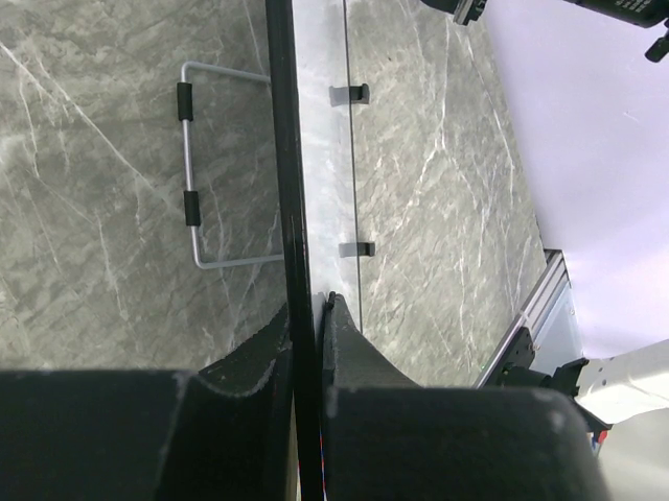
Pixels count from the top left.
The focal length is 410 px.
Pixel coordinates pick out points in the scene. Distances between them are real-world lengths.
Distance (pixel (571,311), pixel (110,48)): 33.9 inches
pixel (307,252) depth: 3.9 inches
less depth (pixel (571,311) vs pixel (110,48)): pixel (110,48)
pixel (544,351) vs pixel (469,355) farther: pixel (544,351)
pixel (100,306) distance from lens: 10.7 inches
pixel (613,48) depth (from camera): 20.9 inches
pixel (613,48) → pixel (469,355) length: 17.8 inches
